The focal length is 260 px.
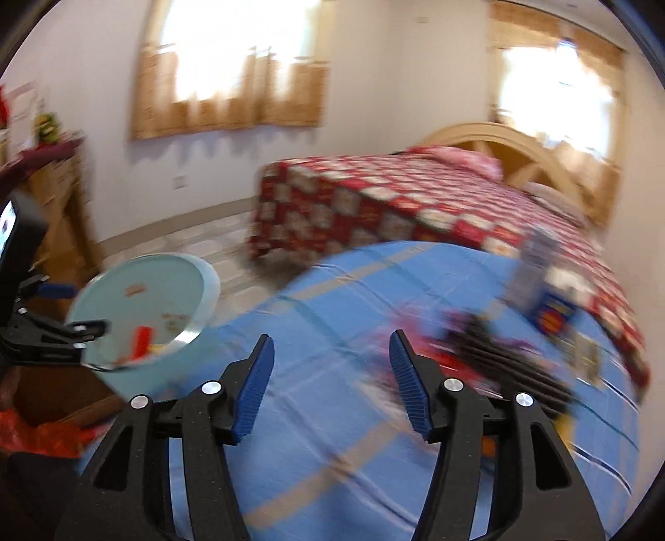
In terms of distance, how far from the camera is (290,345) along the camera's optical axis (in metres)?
0.214

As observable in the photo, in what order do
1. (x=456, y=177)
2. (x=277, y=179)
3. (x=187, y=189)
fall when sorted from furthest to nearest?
(x=187, y=189) → (x=456, y=177) → (x=277, y=179)

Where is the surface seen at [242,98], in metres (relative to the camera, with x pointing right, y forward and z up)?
(-0.575, 1.345, 1.158)

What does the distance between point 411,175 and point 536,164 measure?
1.639m

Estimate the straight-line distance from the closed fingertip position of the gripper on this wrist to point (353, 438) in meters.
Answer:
0.084

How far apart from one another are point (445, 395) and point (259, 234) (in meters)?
1.200

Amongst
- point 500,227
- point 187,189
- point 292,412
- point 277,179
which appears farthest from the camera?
point 187,189

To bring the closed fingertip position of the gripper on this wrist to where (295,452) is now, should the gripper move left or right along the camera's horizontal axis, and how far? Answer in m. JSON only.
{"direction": "left", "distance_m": 0.023}

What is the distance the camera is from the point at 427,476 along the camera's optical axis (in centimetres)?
13.0

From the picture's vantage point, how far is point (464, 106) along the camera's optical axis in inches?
73.03

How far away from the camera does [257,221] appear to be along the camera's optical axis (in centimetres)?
116.3

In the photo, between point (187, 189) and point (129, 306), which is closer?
point (129, 306)

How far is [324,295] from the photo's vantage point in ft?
0.909

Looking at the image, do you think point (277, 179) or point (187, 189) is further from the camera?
point (187, 189)

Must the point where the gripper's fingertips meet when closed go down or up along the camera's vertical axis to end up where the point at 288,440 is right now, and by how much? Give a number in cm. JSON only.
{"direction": "down", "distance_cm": 7.5}

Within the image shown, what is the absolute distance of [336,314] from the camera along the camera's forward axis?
10.03 inches

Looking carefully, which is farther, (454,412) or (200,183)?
(200,183)

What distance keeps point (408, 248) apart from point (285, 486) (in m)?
0.368

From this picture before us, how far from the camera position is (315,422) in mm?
159

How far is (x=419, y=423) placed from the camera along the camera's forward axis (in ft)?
0.221

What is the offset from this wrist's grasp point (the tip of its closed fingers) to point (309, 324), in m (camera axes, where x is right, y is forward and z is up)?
(-0.019, 0.109, -0.012)

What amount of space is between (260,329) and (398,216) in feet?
1.834

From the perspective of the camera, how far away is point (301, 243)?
1.034m

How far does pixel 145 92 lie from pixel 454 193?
1673 millimetres

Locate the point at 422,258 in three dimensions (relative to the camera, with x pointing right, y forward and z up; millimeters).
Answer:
(144, 381, 23)

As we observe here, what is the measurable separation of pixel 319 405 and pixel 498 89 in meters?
2.732

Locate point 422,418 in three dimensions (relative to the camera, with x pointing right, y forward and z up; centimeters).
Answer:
(2.9, 6.6, -4.5)
